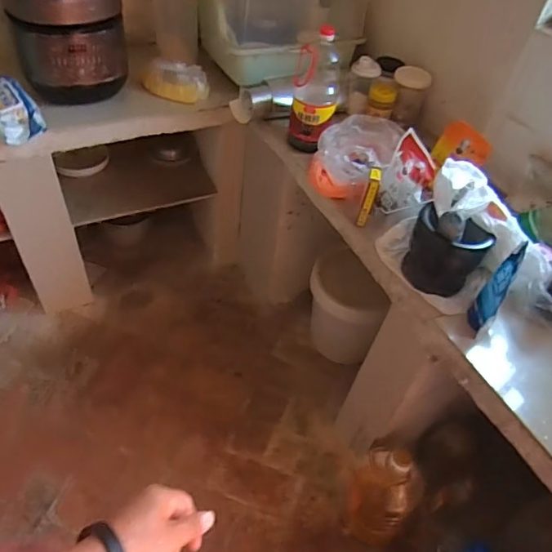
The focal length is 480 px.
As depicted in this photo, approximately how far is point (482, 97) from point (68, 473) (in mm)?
1466

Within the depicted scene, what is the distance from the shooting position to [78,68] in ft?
3.939

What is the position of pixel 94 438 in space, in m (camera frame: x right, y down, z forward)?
(-0.516, 0.461, 1.357)

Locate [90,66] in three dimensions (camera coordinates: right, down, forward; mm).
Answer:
(-474, -534, 1217)

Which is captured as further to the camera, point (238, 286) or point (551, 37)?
point (238, 286)

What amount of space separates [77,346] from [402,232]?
1121 millimetres

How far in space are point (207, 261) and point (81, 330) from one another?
0.499m

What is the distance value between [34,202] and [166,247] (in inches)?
21.81

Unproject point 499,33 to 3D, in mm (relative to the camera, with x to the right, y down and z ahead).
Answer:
(524, -568, 1120)

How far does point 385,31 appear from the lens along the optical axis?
4.431ft

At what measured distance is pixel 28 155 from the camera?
48.48 inches

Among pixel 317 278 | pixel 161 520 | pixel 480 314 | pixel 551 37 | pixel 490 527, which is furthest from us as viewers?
pixel 317 278

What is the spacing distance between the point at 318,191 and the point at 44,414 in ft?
3.346

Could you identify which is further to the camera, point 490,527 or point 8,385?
point 8,385

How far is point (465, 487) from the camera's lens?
3.941 feet

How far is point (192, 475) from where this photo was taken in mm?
1325

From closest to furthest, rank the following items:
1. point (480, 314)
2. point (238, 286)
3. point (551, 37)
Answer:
point (480, 314) < point (551, 37) < point (238, 286)

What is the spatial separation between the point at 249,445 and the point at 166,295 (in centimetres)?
60.1

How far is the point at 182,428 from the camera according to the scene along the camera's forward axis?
4.584 feet

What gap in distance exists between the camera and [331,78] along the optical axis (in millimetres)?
1132

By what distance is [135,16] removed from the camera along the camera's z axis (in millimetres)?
1414

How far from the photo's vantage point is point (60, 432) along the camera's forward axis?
1.362m
